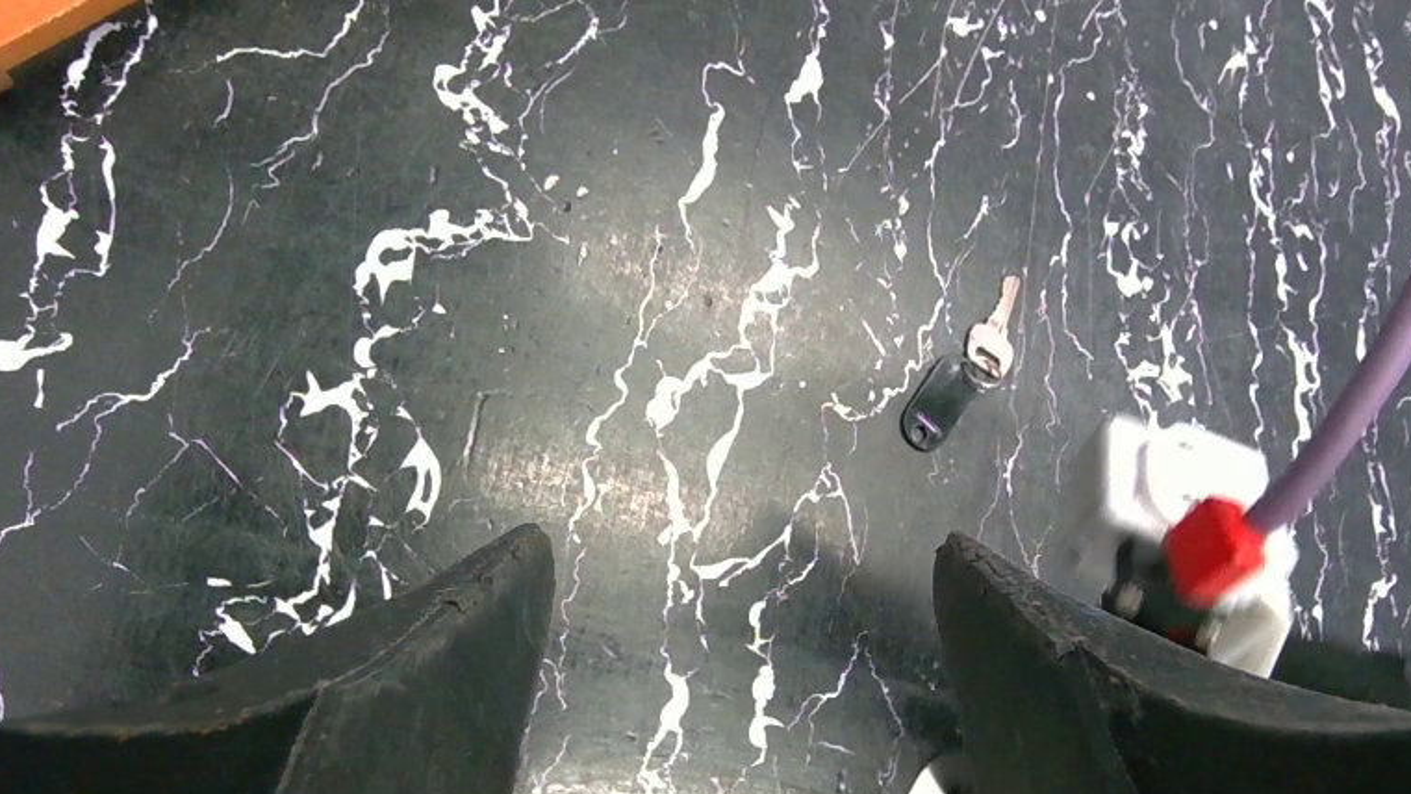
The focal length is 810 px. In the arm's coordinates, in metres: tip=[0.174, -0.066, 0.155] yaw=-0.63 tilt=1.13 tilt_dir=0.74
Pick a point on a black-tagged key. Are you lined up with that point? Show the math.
Black-tagged key: pixel (950, 388)
Going straight down, the gripper lands at: (587, 585)
Offset right in the image: about 0.151 m
Offset up in the image: about 0.087 m
Image right, in the arm's axes = (cos(yaw), sin(yaw)) = (cos(-0.63), sin(-0.63)) = (0.808, -0.589)
Image up, in the arm's axes = (-sin(yaw), cos(yaw)) = (0.589, 0.808)
Move = offset right * image right + offset up * image up = 0.151 * (0.808, -0.589) + 0.087 * (0.589, 0.808) = (0.173, -0.019) m
Goal = tip + move = (0.174, -0.066) + (0.173, -0.019) = (0.347, -0.085) m
Distance to move = sqrt(0.173^2 + (-0.019)^2) = 0.174 m
Lined up (within 0.02 m)? 0.174 >= 0.02, so no
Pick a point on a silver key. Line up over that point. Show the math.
Silver key: pixel (989, 351)
Going straight down, the gripper lands at: (587, 585)
Offset right in the image: about 0.173 m
Offset up in the image: about 0.107 m
Image right, in the arm's axes = (cos(yaw), sin(yaw)) = (cos(-0.63), sin(-0.63)) = (0.808, -0.589)
Image up, in the arm's axes = (-sin(yaw), cos(yaw)) = (0.589, 0.808)
Move = offset right * image right + offset up * image up = 0.173 * (0.808, -0.589) + 0.107 * (0.589, 0.808) = (0.203, -0.015) m
Goal = tip + move = (0.174, -0.066) + (0.203, -0.015) = (0.377, -0.081) m
Distance to move = sqrt(0.203^2 + (-0.015)^2) = 0.204 m
Lined up before the move (within 0.02 m)? 0.204 >= 0.02, so no
